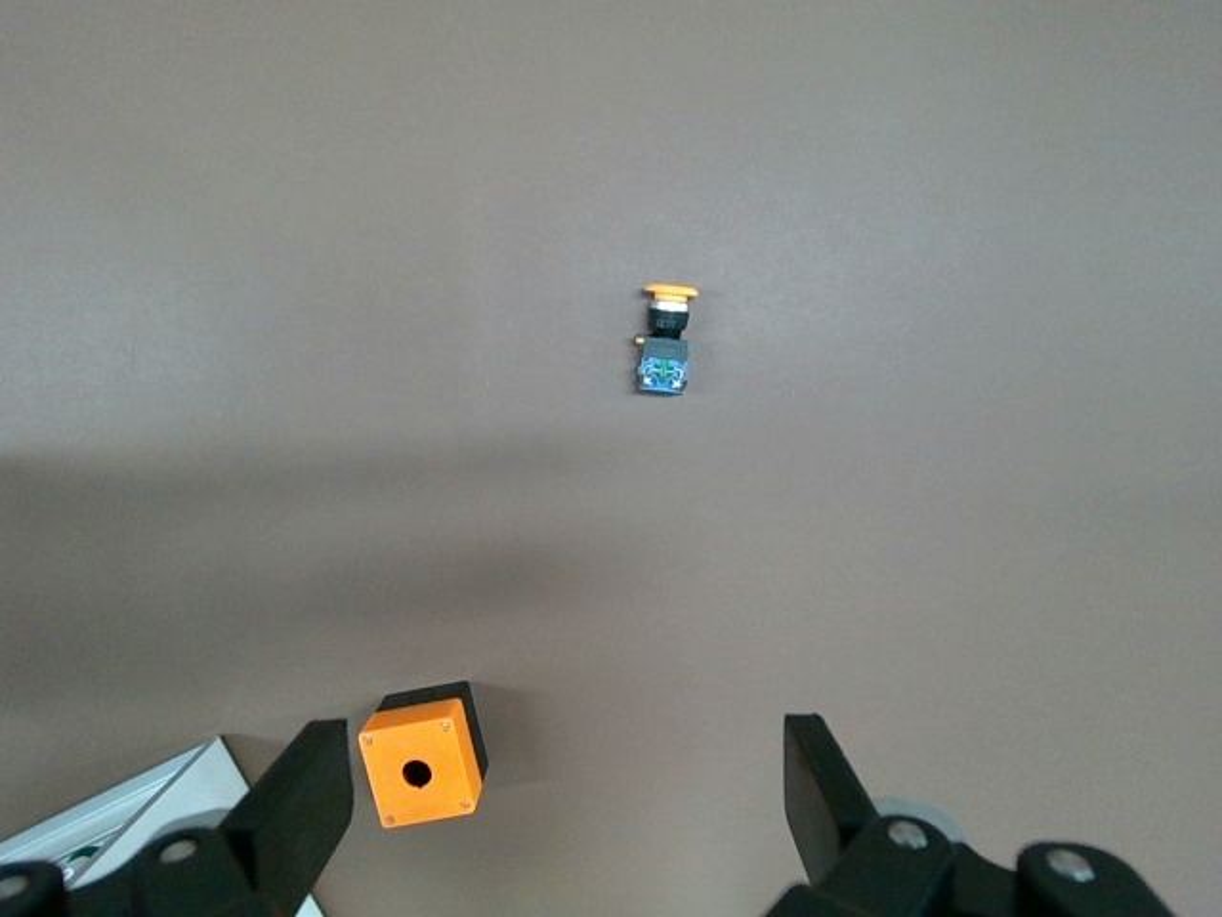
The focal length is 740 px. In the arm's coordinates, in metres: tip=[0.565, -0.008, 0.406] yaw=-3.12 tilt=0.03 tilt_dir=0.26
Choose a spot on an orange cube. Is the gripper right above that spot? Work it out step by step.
Orange cube: pixel (424, 755)
Spot straight below the gripper: (612, 473)
Error right in the image: about -0.138 m
Error up in the image: about -0.198 m
Image right, in the arm's axes = (cos(yaw), sin(yaw)) = (cos(-3.12), sin(-3.12)) = (-1.000, -0.022)
Image up, in the arm's axes = (-sin(yaw), cos(yaw)) = (0.022, -1.000)
Move = error right * image right + error up * image up = -0.138 * (-1.000, -0.022) + (-0.198) * (0.022, -1.000) = (0.134, 0.201) m
Goal = tip + move = (0.565, -0.008) + (0.134, 0.201) = (0.699, 0.193) m
Length of the move = sqrt(0.134^2 + 0.201^2) = 0.242 m
Lined up (within 0.02 m)? 0.242 >= 0.02, so no
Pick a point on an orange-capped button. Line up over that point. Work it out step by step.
Orange-capped button: pixel (667, 342)
Spot straight below the gripper: (612, 473)
Error right in the image: about 0.042 m
Error up in the image: about 0.097 m
Image right, in the arm's axes = (cos(yaw), sin(yaw)) = (cos(-3.12), sin(-3.12)) = (-1.000, -0.022)
Image up, in the arm's axes = (-sin(yaw), cos(yaw)) = (0.022, -1.000)
Move = error right * image right + error up * image up = 0.042 * (-1.000, -0.022) + 0.097 * (0.022, -1.000) = (-0.040, -0.098) m
Goal = tip + move = (0.565, -0.008) + (-0.040, -0.098) = (0.525, -0.106) m
Length of the move = sqrt((-0.040)^2 + (-0.098)^2) = 0.106 m
Already lined up (within 0.02 m)? 0.106 >= 0.02, so no
